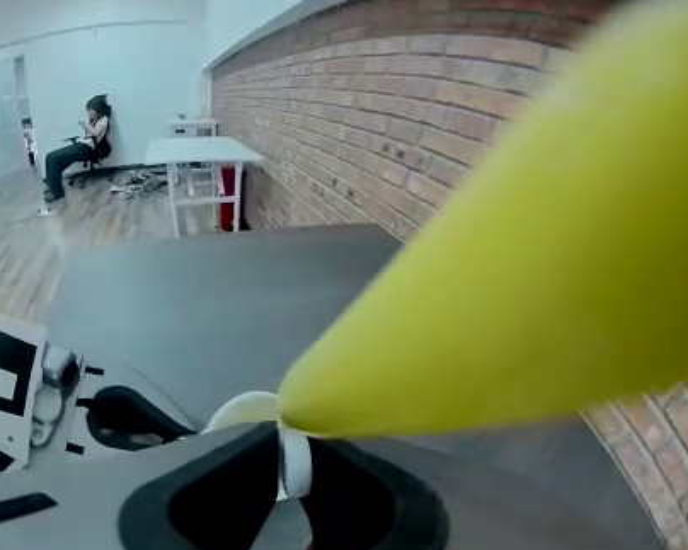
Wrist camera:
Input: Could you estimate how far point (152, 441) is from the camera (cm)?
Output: Roughly 15.8 cm.
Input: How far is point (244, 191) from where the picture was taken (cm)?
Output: Its depth is about 184.9 cm.
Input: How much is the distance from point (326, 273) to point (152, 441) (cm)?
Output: 39.7 cm or so.
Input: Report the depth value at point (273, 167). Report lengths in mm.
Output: Somewhere near 1351 mm.
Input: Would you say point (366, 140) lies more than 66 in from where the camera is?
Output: No
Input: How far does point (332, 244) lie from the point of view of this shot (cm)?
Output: 60.8 cm, roughly.
